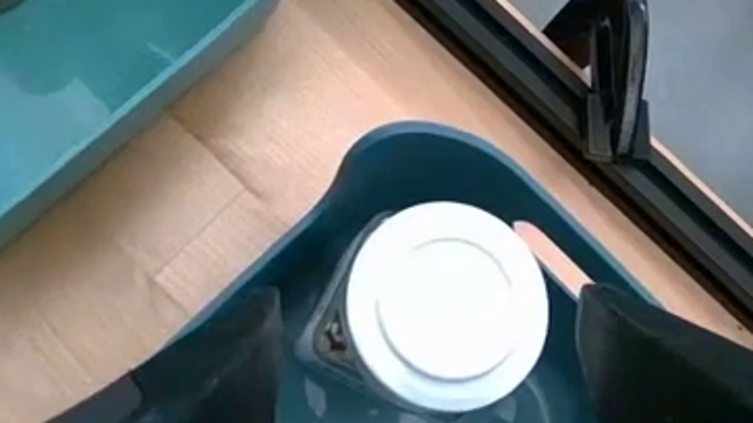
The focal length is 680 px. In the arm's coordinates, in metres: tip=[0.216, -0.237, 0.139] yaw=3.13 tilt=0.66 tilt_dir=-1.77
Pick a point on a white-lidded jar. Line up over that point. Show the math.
White-lidded jar: pixel (449, 301)
Going straight down, the gripper lands at: (388, 340)
Offset right in the picture ≈ 0.013 m
Offset up in the picture ≈ 0.008 m
Picture right, in the arm's axes = (cos(yaw), sin(yaw)) = (cos(3.13), sin(3.13)) = (-1.000, 0.012)
Picture up, in the arm's axes = (-sin(yaw), cos(yaw)) = (-0.012, -1.000)
Move = offset right × picture right + offset up × picture up = 0.013 × (-1.000, 0.012) + 0.008 × (-0.012, -1.000) = (-0.013, -0.008) m
New position = tip + move = (0.216, -0.237) + (-0.013, -0.008) = (0.203, -0.245) m
Length of the move = √((-0.013)² + (-0.008)²) = 0.015 m
Lined up already (within 0.02 m)? 0.015 < 0.02, so yes
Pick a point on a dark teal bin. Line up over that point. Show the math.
Dark teal bin: pixel (301, 229)
Going straight down, the gripper lands at: (388, 340)
Offset right in the picture ≈ -0.015 m
Offset up in the picture ≈ 0.037 m
Picture right, in the arm's axes = (cos(yaw), sin(yaw)) = (cos(3.13), sin(3.13)) = (-1.000, 0.012)
Picture up, in the arm's axes = (-sin(yaw), cos(yaw)) = (-0.012, -1.000)
Move = offset right × picture right + offset up × picture up = -0.015 × (-1.000, 0.012) + 0.037 × (-0.012, -1.000) = (0.015, -0.037) m
New position = tip + move = (0.216, -0.237) + (0.015, -0.037) = (0.231, -0.274) m
Length of the move = √(0.015² + (-0.037)²) = 0.040 m
Lined up already (within 0.02 m)? 0.040 ≥ 0.02, so no
